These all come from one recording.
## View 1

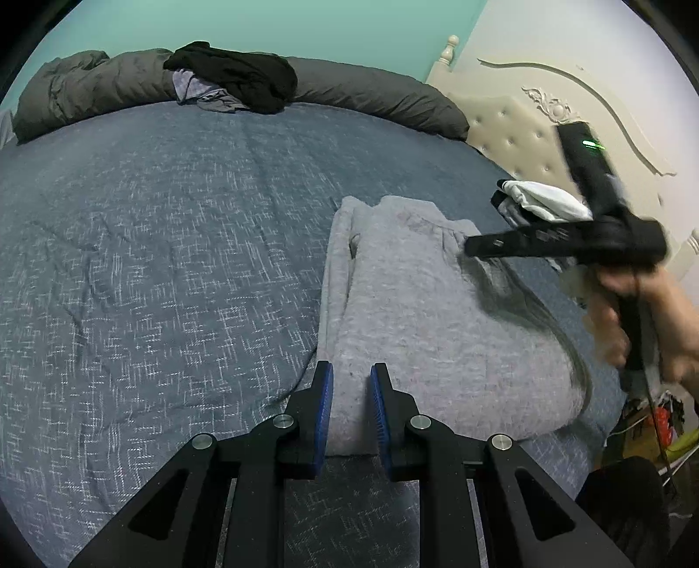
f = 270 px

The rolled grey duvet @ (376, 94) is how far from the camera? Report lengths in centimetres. 73.7 cm.
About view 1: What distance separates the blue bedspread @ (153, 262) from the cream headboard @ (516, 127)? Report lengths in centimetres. 120.4 cm.
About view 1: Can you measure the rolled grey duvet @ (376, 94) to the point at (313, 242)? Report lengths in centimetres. 80.1 cm.
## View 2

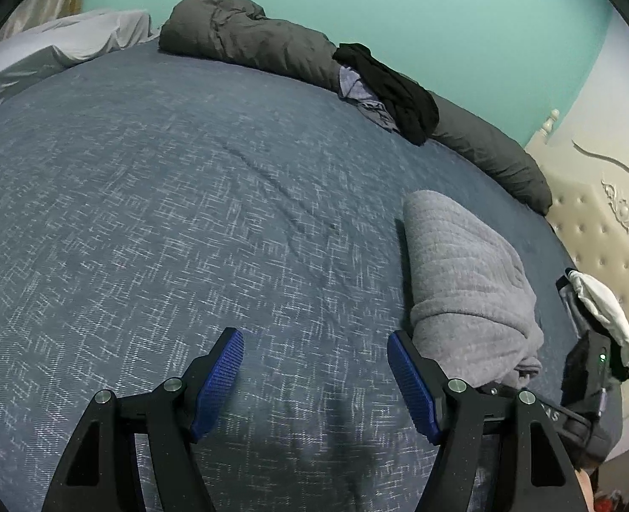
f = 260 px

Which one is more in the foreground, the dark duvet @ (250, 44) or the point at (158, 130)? The point at (158, 130).
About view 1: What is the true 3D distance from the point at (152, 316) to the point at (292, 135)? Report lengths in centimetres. 47.2 cm.
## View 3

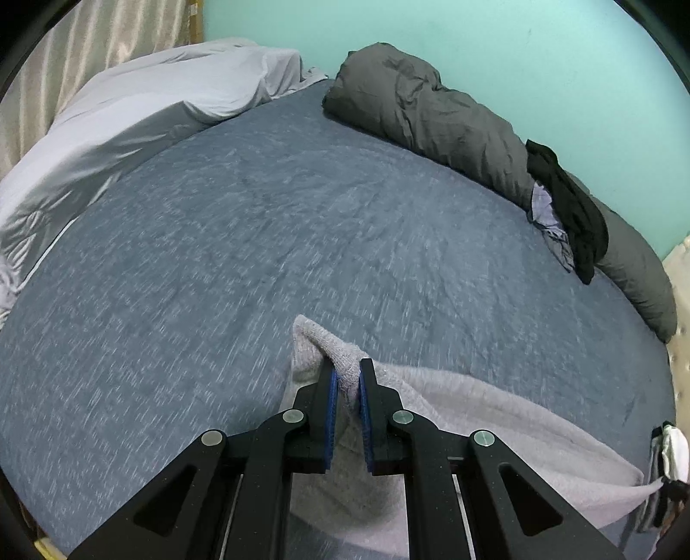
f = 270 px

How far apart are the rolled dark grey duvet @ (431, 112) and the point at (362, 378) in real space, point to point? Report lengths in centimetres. 66.4 cm.
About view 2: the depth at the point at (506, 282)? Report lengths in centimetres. 22.7 cm.
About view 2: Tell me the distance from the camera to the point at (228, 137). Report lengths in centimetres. 31.7 cm.
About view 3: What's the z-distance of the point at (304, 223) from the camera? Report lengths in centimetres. 37.2 cm.
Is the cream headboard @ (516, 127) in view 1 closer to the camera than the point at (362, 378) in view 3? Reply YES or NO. NO.
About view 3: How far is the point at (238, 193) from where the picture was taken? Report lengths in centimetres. 37.5 cm.
